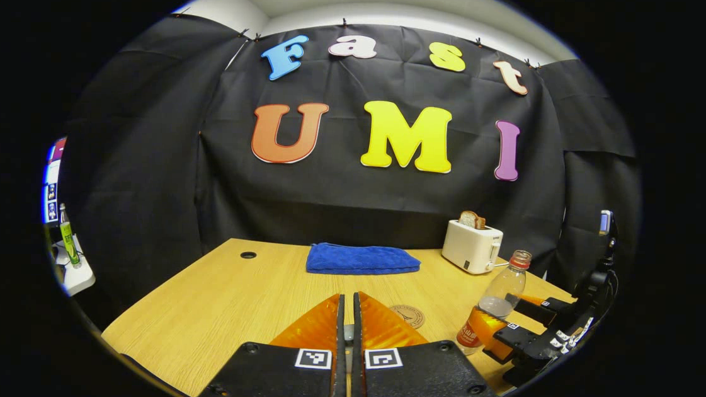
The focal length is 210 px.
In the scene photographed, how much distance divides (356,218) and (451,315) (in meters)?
0.473

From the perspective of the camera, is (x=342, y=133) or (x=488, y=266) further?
(x=342, y=133)

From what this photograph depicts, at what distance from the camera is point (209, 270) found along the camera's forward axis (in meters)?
0.402

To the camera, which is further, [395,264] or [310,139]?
[310,139]

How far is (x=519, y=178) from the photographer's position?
2.170 ft

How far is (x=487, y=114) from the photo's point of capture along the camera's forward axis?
0.672 metres

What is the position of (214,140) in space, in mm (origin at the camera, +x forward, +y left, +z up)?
(675, 581, 289)

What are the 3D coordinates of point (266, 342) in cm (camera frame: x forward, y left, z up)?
(21.9, 13.8, -25.6)

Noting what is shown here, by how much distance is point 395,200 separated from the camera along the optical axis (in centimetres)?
70.0

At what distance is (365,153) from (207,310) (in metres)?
0.700

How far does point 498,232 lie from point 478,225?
3.29 inches

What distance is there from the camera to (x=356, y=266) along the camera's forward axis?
0.520 metres

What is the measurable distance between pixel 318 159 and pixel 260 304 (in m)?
0.560

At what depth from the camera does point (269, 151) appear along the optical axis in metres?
0.706

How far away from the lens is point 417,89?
0.699 meters

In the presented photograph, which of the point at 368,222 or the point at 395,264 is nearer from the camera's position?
the point at 395,264

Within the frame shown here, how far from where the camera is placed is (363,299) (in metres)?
0.123

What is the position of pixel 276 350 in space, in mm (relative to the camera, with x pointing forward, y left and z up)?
(56, 32, -70)

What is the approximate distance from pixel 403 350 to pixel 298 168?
708 mm

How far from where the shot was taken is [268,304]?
1.085 ft

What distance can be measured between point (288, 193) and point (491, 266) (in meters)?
0.751
